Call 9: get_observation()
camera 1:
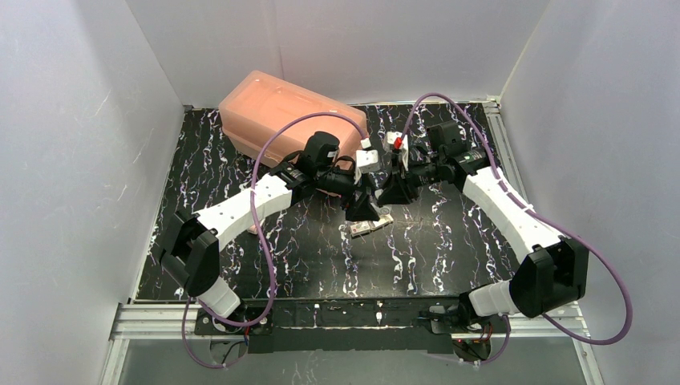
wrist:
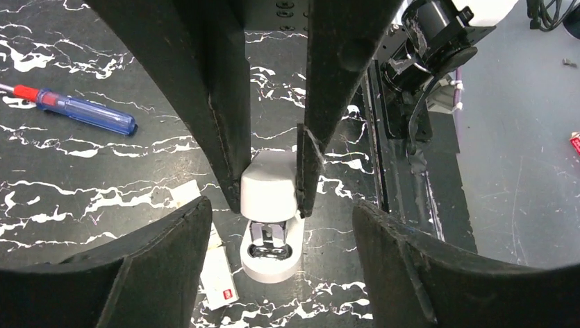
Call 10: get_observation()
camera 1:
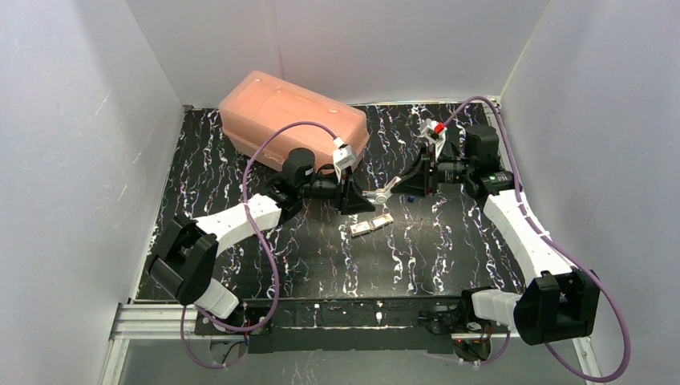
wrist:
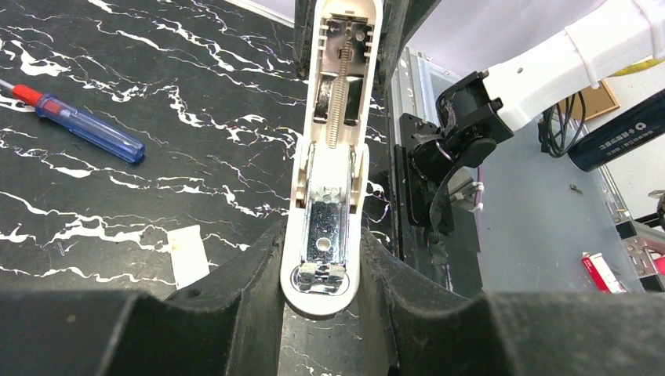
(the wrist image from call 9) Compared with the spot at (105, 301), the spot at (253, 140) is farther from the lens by 0.306 metres.
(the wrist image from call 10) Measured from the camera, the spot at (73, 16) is 0.388 metres away.
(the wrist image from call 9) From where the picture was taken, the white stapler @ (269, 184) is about 0.110 metres away.
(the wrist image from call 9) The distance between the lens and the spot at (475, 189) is 0.421 metres.
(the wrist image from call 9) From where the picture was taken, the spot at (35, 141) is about 0.309 metres away.
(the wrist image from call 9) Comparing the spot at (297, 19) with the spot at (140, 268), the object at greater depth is the spot at (297, 19).
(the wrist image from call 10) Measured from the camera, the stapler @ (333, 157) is 0.127 metres away.
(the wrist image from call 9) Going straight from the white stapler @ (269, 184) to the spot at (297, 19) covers 0.066 metres.
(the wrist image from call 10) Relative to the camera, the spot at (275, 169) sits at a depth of 0.397 metres.
